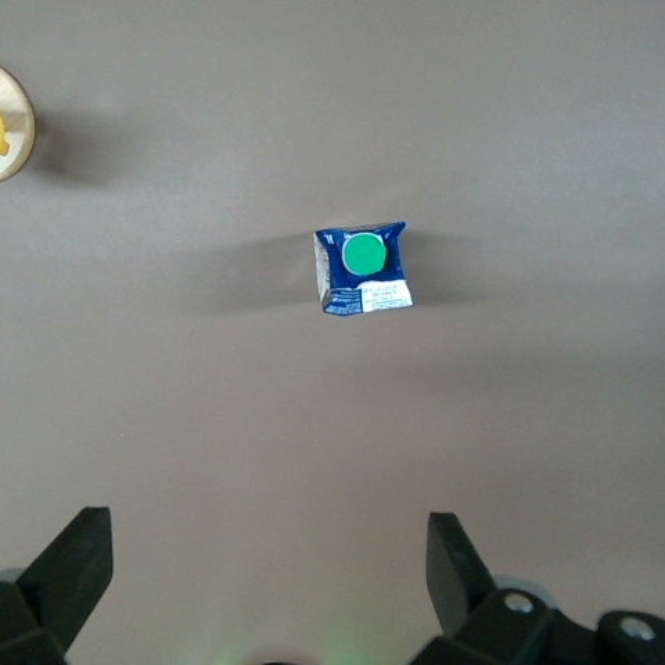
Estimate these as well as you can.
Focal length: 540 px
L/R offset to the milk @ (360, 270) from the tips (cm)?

I'd say 5.2 centimeters to the right.

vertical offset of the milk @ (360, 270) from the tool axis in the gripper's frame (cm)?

It's 9.2 centimeters up in the gripper's frame.

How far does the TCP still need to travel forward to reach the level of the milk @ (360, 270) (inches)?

About 9.9 inches, forward only.

